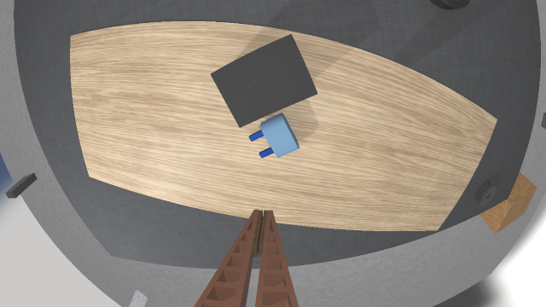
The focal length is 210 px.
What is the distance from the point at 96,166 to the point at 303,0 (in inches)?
14.84

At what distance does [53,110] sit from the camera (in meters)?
0.210

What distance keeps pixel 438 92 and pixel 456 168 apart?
0.465 ft

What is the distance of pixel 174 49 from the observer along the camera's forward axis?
0.181 m

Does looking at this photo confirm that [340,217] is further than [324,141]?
Yes

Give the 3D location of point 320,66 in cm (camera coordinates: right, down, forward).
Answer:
(4.7, -8.6, 18.7)

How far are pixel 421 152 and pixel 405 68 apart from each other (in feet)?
0.375

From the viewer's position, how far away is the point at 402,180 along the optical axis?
0.247 m

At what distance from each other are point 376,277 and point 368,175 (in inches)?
78.17

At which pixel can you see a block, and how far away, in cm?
(264, 81), 14.4 cm

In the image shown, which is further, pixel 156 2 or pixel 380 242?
pixel 380 242

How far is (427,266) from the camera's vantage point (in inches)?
61.71

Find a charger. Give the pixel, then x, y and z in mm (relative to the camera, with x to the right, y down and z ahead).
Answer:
(276, 136), at (4, -16, 202)

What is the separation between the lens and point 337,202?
265mm

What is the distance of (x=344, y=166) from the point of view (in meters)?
0.239

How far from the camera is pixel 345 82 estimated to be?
0.193m

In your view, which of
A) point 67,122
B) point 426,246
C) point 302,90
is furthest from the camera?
point 426,246

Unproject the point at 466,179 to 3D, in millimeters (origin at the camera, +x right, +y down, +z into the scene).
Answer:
(336, 45, 245)

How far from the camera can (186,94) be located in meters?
0.204
